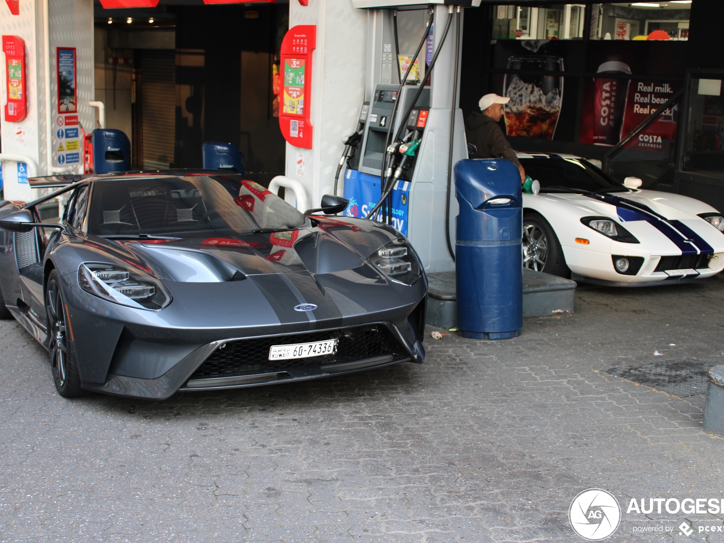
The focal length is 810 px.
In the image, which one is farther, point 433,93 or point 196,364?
point 433,93

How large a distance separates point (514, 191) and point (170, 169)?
2488 mm

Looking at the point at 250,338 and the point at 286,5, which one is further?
the point at 286,5

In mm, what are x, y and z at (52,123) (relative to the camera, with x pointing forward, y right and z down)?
(10991, -4202, -2007)

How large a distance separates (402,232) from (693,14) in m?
5.92

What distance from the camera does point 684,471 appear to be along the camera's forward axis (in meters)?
3.85

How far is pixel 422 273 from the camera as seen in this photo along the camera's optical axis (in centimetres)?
512

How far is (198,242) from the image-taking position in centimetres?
491

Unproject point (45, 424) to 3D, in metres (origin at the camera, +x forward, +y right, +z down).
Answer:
(4.31, -1.68, 0.81)

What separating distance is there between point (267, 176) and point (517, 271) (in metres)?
11.0

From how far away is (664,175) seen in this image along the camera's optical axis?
422 inches

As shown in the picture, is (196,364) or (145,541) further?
(196,364)

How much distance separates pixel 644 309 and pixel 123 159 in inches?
264

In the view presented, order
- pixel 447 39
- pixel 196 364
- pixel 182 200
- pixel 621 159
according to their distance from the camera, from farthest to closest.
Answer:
pixel 621 159 > pixel 447 39 > pixel 182 200 > pixel 196 364

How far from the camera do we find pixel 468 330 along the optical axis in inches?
239

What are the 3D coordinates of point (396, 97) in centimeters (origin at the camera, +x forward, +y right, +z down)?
(746, 31, -160)

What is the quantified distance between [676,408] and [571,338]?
1522 millimetres

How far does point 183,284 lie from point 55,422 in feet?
3.31

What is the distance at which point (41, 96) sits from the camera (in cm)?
1088

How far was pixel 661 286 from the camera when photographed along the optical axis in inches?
320

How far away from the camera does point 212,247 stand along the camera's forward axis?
4820 millimetres

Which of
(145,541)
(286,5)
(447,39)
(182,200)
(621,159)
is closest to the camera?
(145,541)

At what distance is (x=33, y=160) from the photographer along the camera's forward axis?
1091 centimetres
